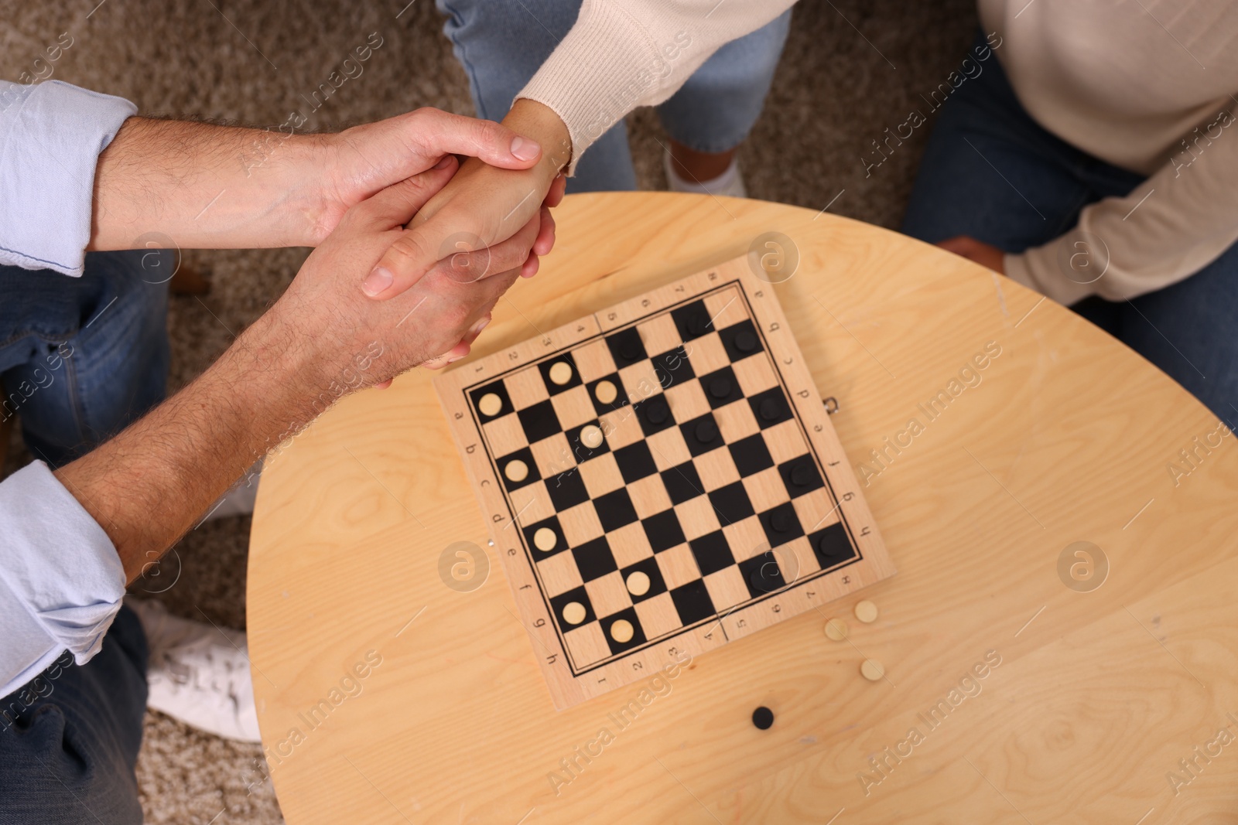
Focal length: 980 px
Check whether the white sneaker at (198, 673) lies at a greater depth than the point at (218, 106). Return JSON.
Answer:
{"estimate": false}
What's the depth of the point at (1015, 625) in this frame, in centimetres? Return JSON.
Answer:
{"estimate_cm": 58.3}
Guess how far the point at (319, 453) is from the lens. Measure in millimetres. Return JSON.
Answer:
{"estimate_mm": 617}
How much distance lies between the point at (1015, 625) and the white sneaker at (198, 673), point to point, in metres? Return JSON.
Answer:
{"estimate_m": 0.682}
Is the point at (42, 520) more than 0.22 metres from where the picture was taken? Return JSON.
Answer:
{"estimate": true}
